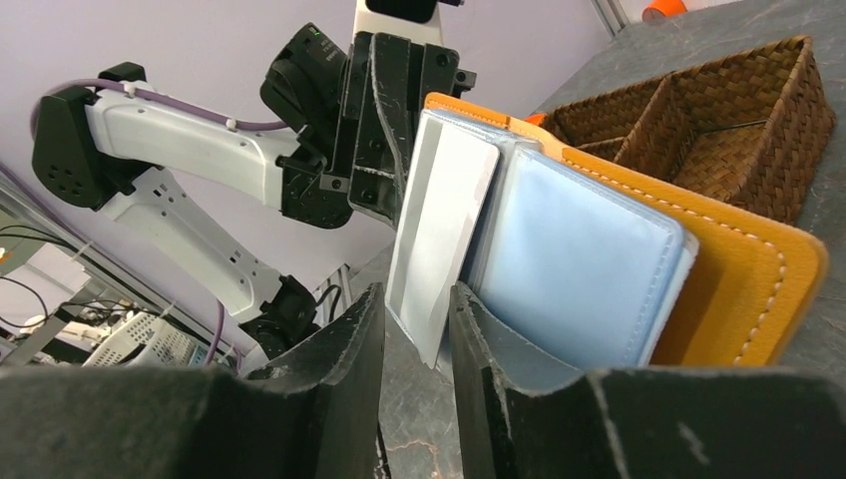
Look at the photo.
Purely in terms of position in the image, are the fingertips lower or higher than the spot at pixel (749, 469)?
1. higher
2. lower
1. higher
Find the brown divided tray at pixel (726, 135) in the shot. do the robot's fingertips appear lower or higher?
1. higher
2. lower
2. lower
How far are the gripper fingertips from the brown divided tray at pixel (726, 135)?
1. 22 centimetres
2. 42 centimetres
2. 42 centimetres
